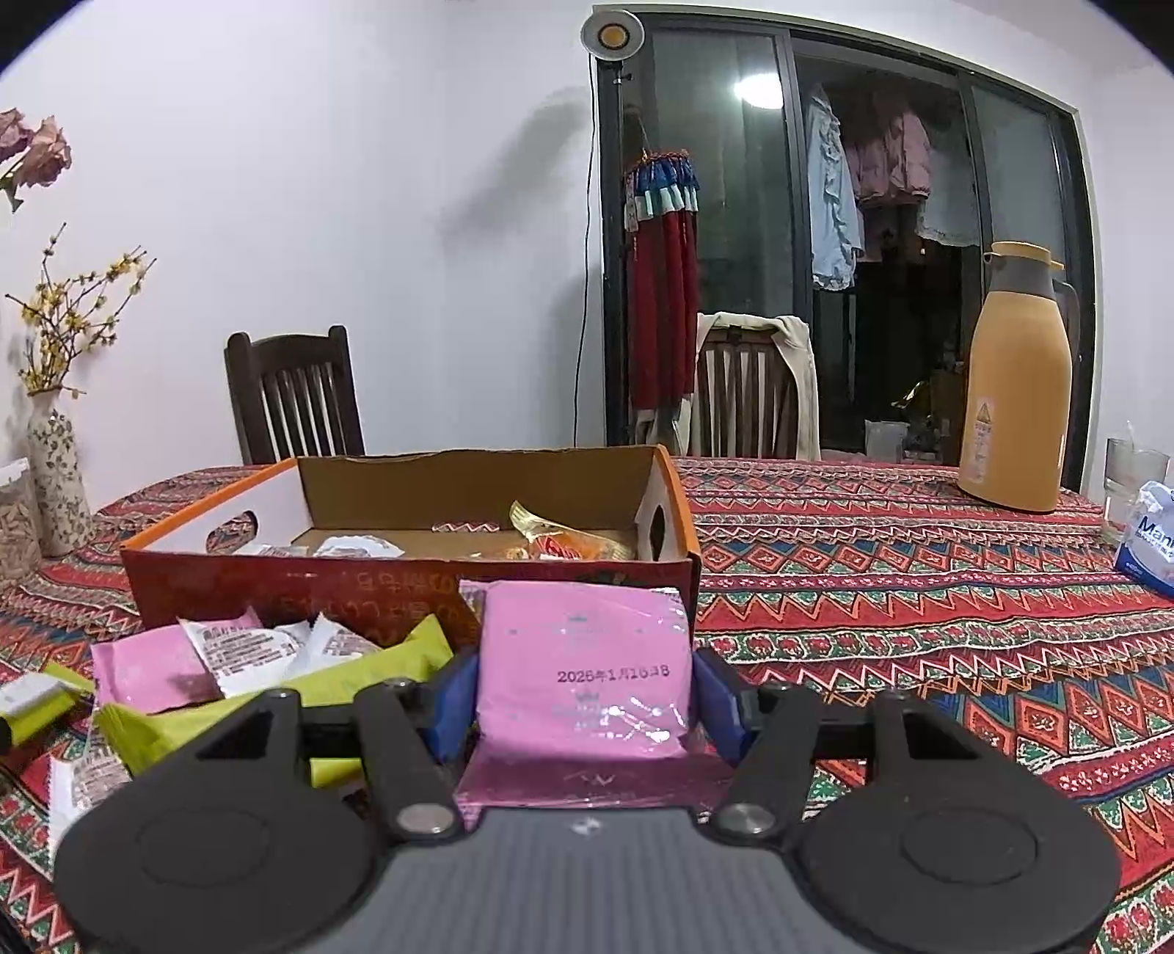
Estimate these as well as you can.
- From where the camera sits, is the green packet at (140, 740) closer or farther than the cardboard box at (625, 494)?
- Closer
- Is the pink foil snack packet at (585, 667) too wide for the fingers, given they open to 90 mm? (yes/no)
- No
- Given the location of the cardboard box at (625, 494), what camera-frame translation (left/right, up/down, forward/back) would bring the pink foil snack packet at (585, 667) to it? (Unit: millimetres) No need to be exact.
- 31 mm to the right; 60 mm up; 315 mm forward
